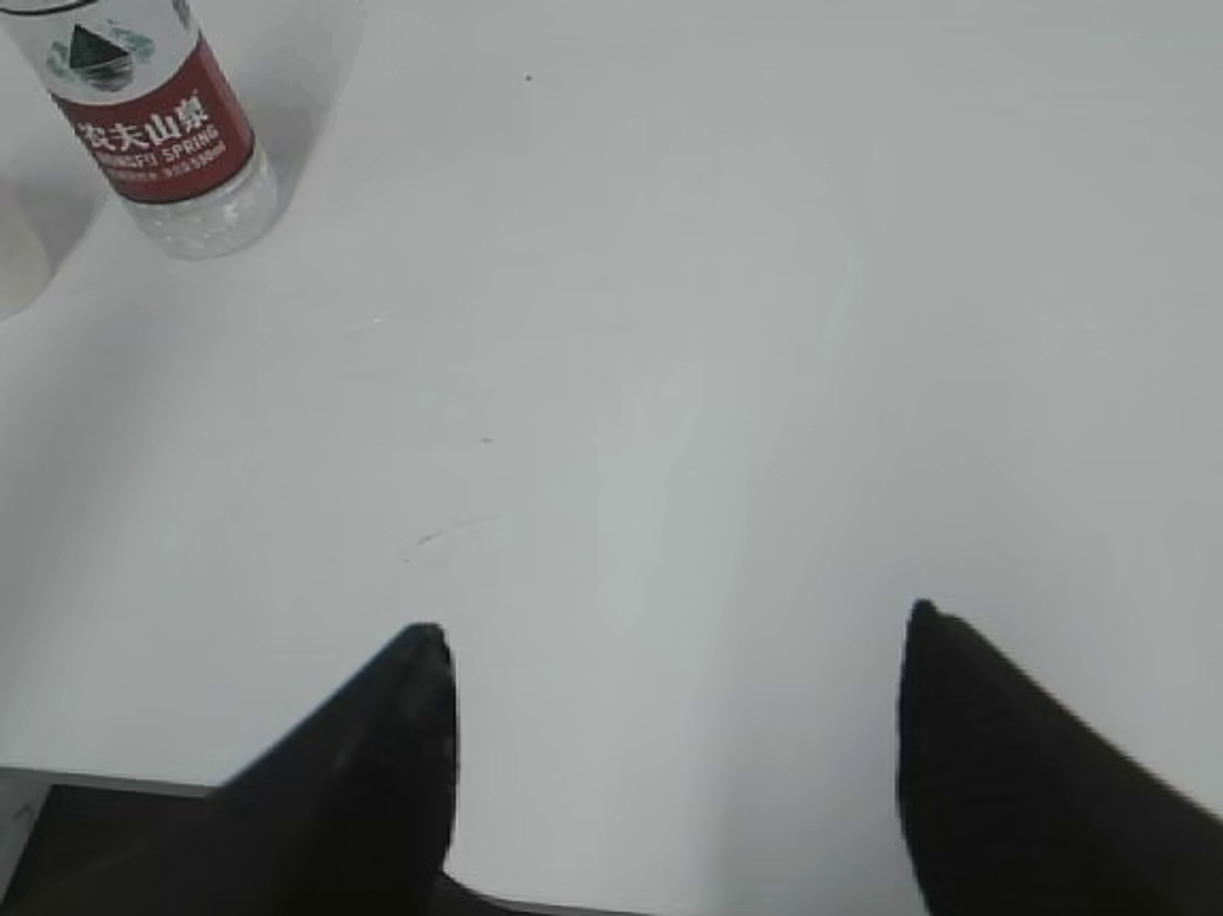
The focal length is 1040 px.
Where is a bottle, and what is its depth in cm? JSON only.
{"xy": [156, 128], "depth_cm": 40.9}
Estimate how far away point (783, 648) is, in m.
0.352
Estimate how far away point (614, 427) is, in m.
0.406
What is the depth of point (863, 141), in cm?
48.4
